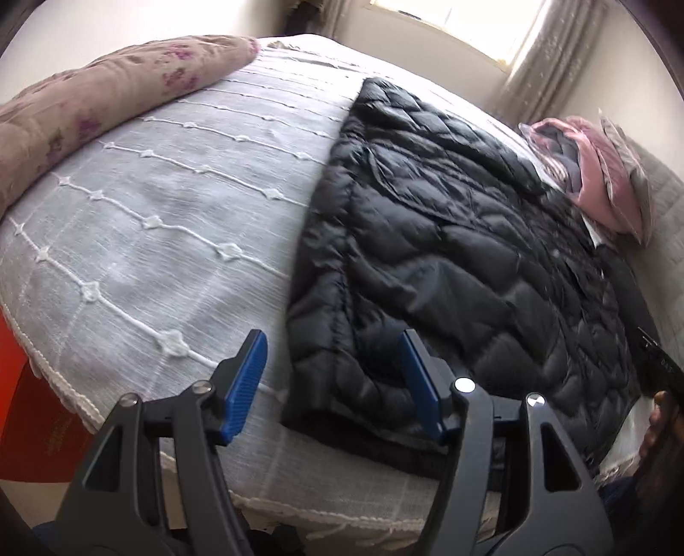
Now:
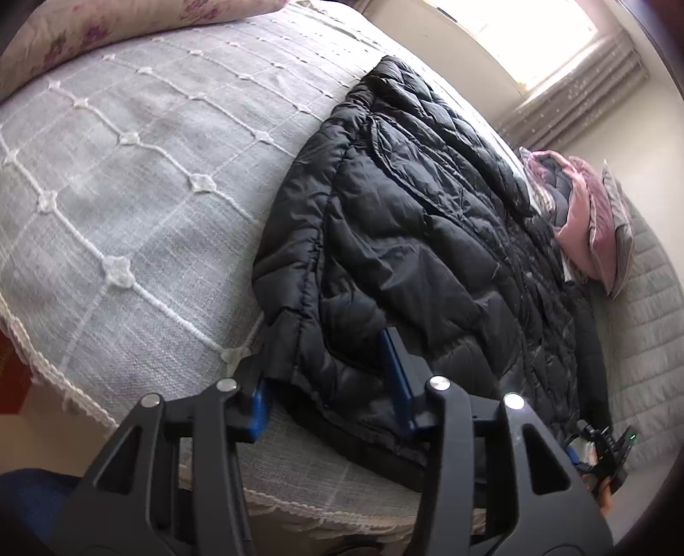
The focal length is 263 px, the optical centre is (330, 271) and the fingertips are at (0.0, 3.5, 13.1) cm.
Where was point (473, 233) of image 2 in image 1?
[489, 232]
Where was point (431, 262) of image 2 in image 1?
[452, 274]
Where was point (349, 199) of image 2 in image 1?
[363, 235]
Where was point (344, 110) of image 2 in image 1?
[340, 149]
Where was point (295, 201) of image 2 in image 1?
[314, 249]
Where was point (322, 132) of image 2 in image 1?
[325, 177]
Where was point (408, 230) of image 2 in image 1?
[424, 250]
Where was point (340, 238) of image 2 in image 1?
[361, 275]
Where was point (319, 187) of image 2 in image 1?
[334, 231]
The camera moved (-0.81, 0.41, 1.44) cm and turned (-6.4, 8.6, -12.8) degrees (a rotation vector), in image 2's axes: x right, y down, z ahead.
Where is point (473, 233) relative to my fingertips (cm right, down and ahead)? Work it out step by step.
Same point in image 1: (489, 232)
Lens distortion: too large to triangulate
Estimated depth: about 20.4 cm
Right of the camera: about 12.5 cm
Down from the camera: about -3.3 cm
From the fingertips = (right, down, depth) - fingertips = (12.5, -3.3, 20.4) - (0.0, 3.5, 13.1) = (12.5, -6.8, 7.3) cm
Would closing now pinch that exact spot? no
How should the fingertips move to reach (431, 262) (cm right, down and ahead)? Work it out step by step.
Same point in image 1: (452, 274)
Lens distortion: too large to triangulate
Estimated depth: about 16.2 cm
Right of the camera: about 6.6 cm
Down from the camera: about -0.6 cm
From the fingertips = (right, down, depth) - fingertips = (6.6, -0.6, 16.2) - (0.0, 3.5, 13.1) = (6.6, -4.1, 3.1) cm
Would closing now pinch that exact spot? no
